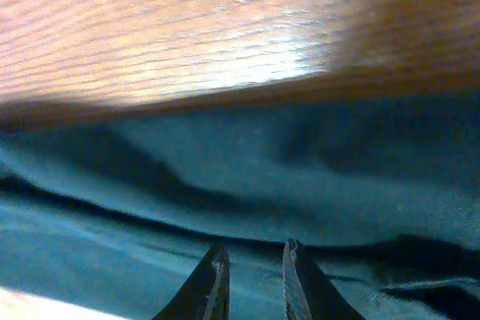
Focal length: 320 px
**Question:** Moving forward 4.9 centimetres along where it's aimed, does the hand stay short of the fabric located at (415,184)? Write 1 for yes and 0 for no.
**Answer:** 0

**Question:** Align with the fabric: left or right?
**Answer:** right

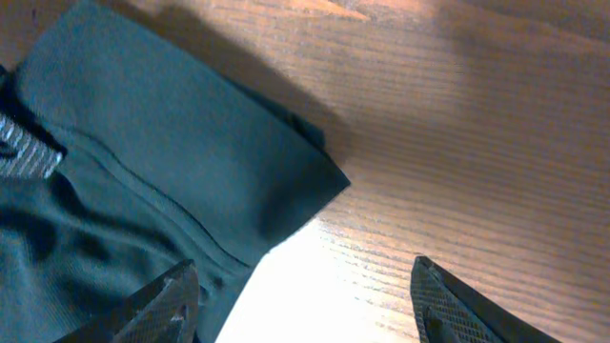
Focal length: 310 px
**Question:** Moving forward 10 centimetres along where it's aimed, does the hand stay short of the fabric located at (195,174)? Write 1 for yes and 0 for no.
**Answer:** 0

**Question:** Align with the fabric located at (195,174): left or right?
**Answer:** left

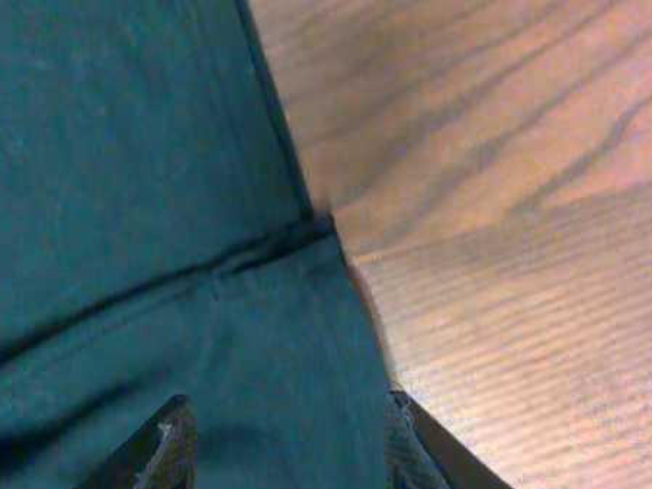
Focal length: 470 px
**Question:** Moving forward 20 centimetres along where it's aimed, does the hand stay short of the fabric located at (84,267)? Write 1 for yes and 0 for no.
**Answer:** 0

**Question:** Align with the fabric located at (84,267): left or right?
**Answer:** left

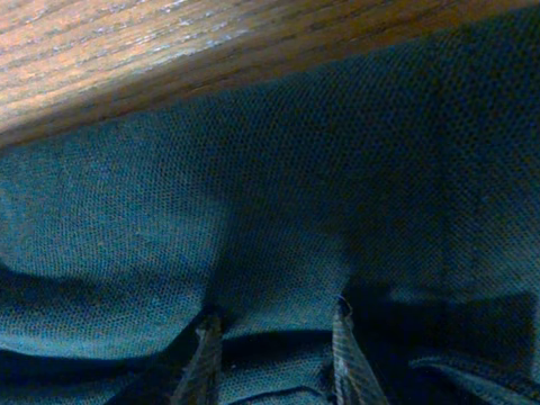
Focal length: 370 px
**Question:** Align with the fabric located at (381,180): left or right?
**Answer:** right

